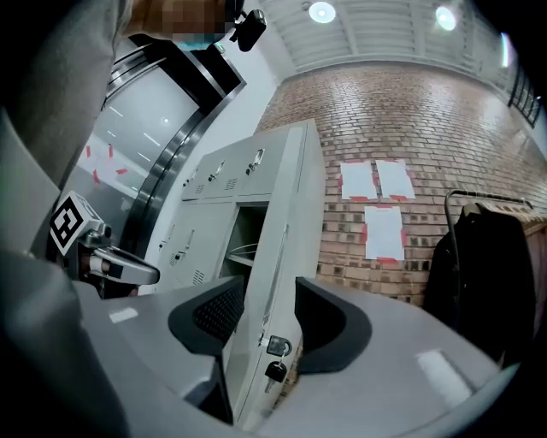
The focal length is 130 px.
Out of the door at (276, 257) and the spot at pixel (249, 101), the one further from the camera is the spot at pixel (249, 101).
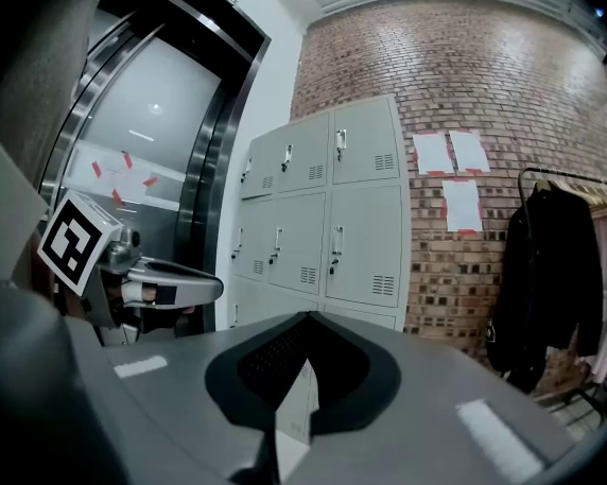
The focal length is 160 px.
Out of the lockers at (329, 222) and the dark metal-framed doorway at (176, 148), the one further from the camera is the dark metal-framed doorway.
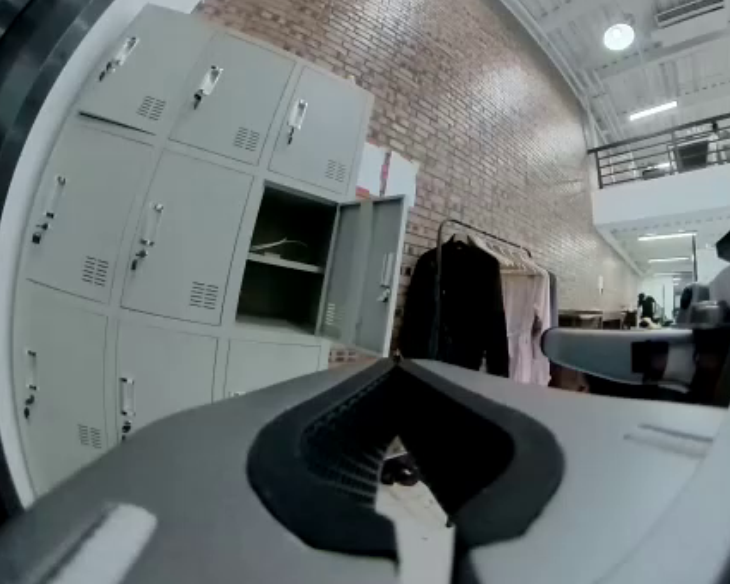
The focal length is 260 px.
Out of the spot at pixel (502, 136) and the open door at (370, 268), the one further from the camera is the spot at pixel (502, 136).
